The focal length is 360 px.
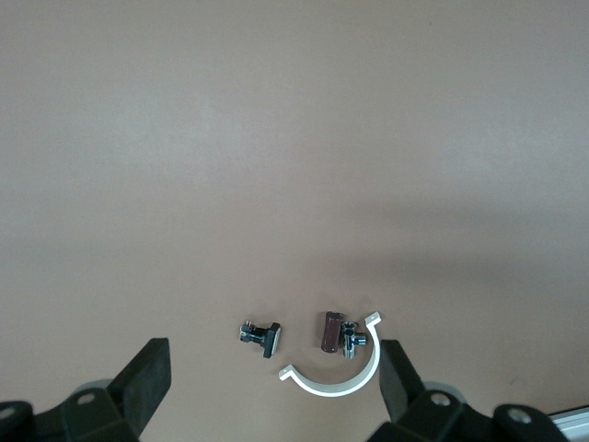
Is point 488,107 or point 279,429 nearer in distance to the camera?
point 488,107

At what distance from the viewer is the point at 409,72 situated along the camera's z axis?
54.1 cm

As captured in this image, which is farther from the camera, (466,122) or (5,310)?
(5,310)

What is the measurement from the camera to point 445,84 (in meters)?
0.542

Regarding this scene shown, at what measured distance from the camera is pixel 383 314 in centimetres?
60.0

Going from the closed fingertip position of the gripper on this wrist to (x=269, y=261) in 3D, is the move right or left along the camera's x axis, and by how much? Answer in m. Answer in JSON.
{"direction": "left", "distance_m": 0.036}

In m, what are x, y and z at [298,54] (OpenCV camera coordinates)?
(0.002, -0.259, 0.541)

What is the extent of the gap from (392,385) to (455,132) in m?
0.513

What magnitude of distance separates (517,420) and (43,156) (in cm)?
69.0

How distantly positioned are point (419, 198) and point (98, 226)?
0.526 meters

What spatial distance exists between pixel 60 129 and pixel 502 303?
77.6 cm

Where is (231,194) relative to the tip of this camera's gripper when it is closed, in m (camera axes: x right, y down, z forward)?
(-0.096, -0.111, 0.411)

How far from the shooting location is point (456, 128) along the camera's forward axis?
552 millimetres

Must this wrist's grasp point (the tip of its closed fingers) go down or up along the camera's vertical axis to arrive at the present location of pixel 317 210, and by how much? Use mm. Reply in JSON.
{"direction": "up", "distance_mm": 86}

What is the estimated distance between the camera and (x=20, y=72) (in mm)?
553

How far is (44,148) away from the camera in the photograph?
1.871 feet

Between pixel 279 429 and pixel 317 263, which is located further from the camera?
pixel 279 429

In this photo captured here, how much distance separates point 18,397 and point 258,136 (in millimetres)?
633

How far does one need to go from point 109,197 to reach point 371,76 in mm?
460

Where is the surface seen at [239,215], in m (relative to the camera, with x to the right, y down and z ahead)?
(-0.094, -0.015, 0.580)

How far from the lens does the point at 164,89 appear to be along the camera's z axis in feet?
1.812

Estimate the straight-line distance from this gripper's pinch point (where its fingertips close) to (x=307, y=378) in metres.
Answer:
0.501

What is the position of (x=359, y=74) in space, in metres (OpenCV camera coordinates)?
(0.095, -0.230, 0.543)

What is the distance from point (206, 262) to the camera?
0.594 m

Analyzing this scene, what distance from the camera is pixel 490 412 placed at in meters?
0.621
